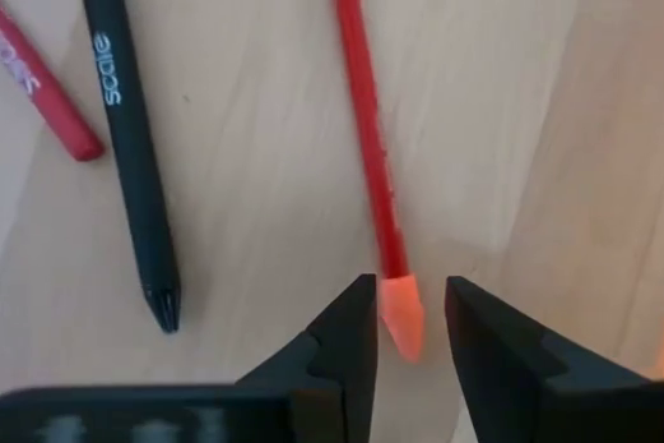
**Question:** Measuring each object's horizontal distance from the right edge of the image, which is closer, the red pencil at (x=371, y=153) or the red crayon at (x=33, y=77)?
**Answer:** the red pencil

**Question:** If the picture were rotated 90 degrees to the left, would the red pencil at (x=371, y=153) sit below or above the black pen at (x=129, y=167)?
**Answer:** above

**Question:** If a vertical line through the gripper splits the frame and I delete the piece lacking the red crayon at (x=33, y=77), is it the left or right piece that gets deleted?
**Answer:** right

